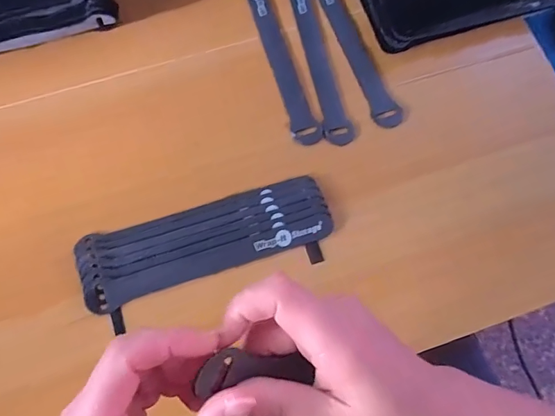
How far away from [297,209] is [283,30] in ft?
0.591

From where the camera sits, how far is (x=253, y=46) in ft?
1.340

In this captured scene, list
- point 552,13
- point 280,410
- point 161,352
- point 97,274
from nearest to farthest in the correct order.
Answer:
1. point 161,352
2. point 280,410
3. point 97,274
4. point 552,13

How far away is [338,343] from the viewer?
0.636 feet

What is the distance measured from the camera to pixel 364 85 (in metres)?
0.405

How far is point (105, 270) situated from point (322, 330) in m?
0.203

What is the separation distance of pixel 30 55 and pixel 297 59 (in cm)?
25.2

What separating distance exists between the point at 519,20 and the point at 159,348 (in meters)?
0.467

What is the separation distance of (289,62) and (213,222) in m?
0.167

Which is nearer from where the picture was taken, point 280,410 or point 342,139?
point 280,410

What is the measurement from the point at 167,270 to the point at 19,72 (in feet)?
0.798

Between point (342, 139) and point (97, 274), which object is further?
point (342, 139)

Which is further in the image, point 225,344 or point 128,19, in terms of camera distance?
point 128,19

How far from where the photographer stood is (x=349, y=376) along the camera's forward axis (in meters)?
0.195

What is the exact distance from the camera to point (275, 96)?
0.397m

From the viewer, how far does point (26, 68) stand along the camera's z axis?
389 millimetres

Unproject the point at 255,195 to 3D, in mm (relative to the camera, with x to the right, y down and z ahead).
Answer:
(-19, -11, 365)

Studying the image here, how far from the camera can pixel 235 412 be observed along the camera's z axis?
0.181 metres

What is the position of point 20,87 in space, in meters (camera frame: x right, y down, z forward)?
(-0.247, -0.116, 0.392)

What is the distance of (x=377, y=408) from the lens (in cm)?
19.6

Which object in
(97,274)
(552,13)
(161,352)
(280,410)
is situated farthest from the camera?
(552,13)

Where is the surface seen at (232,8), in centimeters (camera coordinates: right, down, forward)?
(-4.5, -19.6, 41.6)

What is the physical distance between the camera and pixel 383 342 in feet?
0.706
